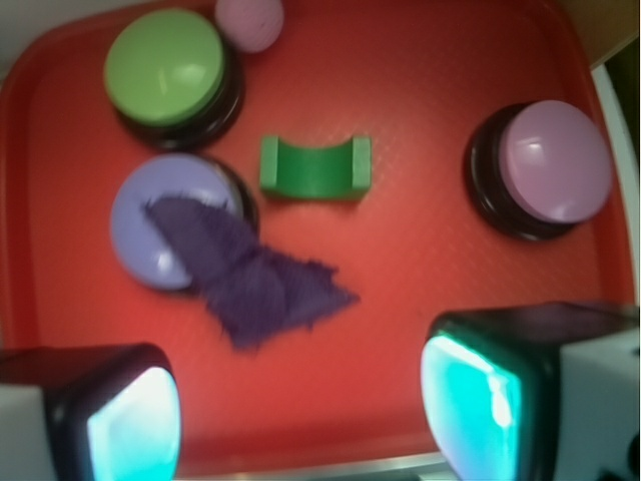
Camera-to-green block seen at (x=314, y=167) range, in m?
Looks like 0.198 meters.
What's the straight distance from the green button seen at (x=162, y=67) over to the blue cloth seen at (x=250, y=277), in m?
It's about 0.132 meters.
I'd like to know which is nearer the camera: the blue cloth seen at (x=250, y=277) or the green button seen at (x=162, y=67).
The blue cloth is closest.
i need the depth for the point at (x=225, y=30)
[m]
It's 0.193 meters away.
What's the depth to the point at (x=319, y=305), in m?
Somewhere near 0.190 meters.
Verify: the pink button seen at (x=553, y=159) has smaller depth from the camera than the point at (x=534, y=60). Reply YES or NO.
YES.
